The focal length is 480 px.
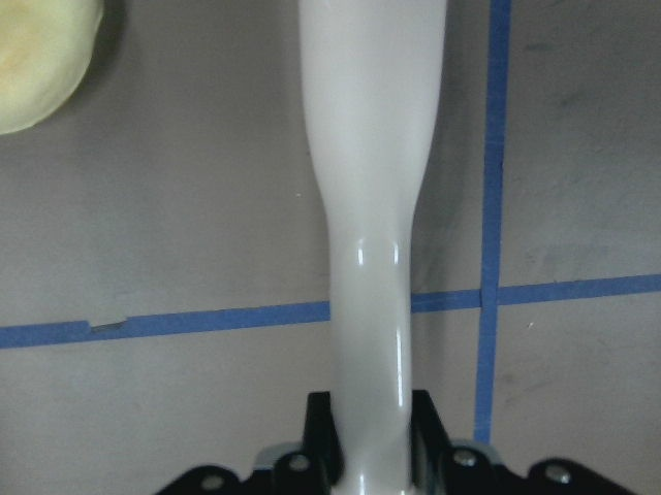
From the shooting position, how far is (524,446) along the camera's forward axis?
0.267 meters

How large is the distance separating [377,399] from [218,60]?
14.7 cm

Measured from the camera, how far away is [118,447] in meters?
0.222

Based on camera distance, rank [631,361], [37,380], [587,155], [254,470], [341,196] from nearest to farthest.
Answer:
[254,470], [341,196], [37,380], [587,155], [631,361]

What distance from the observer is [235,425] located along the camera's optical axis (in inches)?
9.11

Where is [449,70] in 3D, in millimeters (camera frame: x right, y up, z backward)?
(51, 78, -215)

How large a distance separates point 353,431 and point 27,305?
0.153 meters

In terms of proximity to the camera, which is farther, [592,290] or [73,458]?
[592,290]

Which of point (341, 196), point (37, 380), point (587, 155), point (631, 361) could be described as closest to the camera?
point (341, 196)

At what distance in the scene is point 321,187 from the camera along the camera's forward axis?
144 millimetres

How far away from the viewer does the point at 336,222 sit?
0.141 metres

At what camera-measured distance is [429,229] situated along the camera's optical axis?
0.751 feet

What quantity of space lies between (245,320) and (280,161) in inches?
2.94

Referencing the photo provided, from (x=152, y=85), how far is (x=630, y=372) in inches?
11.38

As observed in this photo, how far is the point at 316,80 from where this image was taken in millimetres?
138

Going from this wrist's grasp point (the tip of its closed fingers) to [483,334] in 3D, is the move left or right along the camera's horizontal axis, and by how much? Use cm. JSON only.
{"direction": "right", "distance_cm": 6.5}

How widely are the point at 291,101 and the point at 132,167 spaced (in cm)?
7.2

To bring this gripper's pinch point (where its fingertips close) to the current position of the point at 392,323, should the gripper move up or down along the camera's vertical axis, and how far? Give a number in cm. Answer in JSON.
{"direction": "up", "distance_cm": 3.7}

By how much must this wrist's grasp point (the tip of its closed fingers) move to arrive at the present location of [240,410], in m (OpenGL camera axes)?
(-0.057, -0.021, -0.071)

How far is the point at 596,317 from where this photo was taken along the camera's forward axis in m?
0.258

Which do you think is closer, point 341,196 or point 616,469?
point 341,196

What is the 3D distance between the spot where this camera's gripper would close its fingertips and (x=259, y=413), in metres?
0.090

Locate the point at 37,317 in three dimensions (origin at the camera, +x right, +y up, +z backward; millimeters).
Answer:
(-128, -31, -203)

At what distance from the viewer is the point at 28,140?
189 mm

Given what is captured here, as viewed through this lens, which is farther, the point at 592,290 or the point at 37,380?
the point at 592,290

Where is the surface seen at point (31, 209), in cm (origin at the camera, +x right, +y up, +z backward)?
(-12.5, 1.4, -19.4)

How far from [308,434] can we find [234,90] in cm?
14.0
